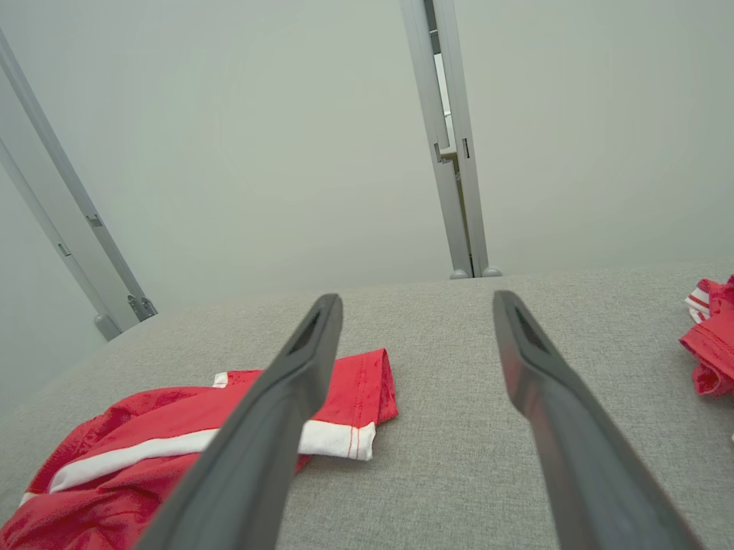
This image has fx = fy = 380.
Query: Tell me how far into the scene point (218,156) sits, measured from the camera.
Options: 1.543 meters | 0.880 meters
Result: 0.880 meters
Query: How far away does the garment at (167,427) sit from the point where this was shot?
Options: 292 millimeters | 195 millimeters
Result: 292 millimeters
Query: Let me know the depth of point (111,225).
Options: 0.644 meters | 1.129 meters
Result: 1.129 meters
